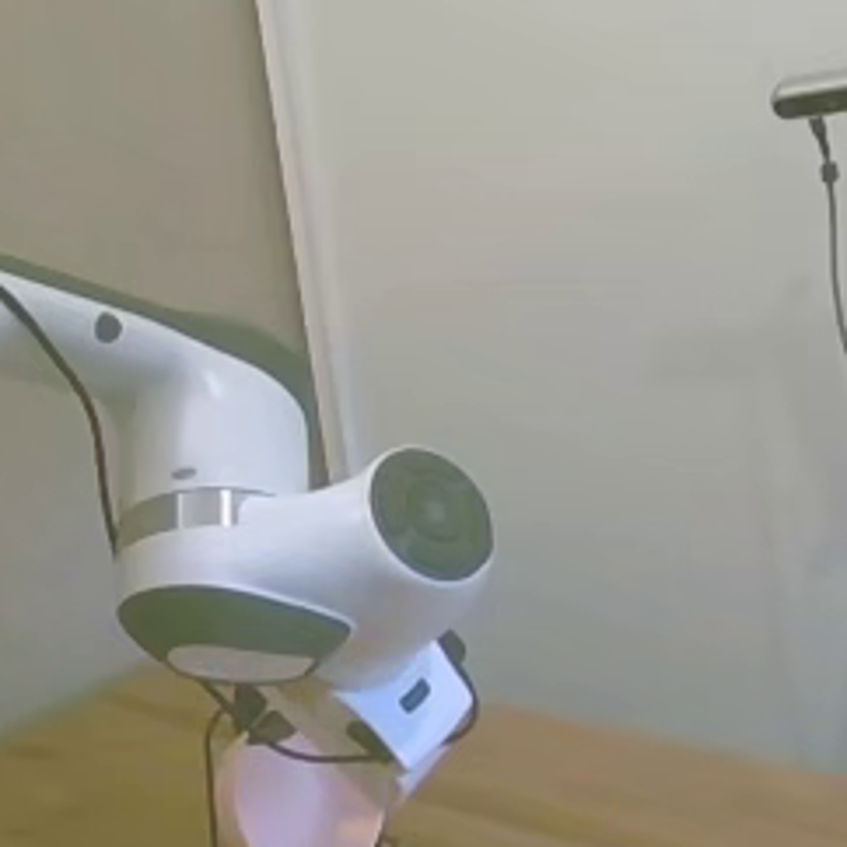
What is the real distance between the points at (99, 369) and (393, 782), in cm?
29.1
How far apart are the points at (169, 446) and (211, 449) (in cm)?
2.1
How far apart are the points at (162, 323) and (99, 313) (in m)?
0.04
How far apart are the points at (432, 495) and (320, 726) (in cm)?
22.7
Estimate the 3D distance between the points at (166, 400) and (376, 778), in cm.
27.2
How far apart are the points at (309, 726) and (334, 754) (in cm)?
2.2
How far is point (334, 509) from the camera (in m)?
0.63
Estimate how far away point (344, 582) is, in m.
0.64
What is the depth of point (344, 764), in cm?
82.3
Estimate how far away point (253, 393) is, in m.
0.67
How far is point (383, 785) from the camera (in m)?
0.81
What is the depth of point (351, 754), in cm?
81.0
